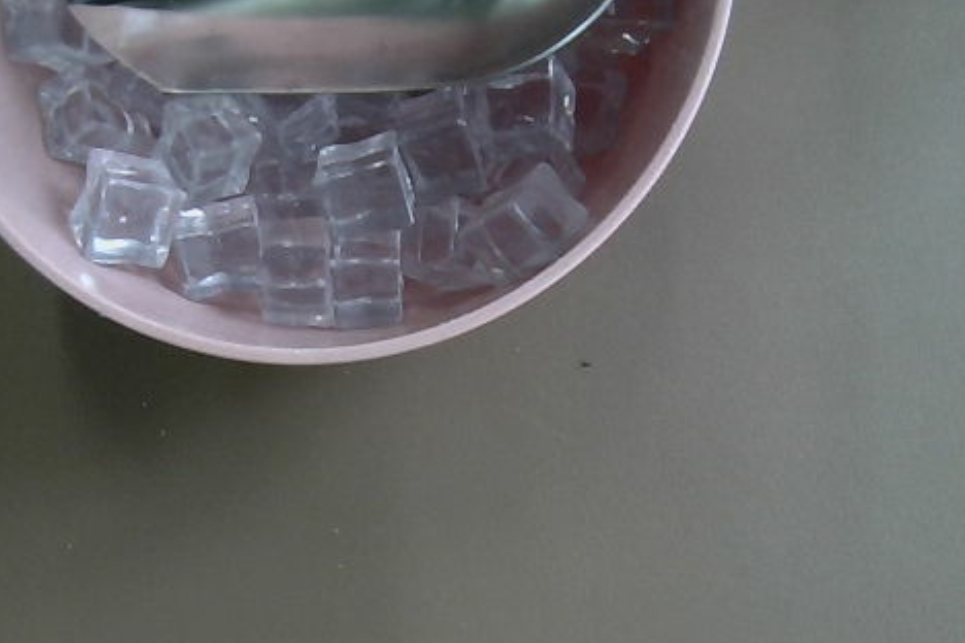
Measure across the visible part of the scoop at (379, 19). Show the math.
Real size ≈ 12.9 cm
Endpoints: (79, 19), (592, 19)
Size in the image = 592 - 79 = 513 px
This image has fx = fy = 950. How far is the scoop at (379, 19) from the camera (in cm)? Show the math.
Depth = focal length × real size / size in the image = 950 × 12.9 / 513 = 23.9 cm
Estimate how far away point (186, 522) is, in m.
0.320
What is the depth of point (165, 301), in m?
0.255
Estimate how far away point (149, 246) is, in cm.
25.6
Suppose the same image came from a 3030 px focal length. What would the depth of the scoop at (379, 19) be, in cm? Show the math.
Depth = focal length × real size / size in the image = 3030 × 12.9 / 513 = 76.2 cm
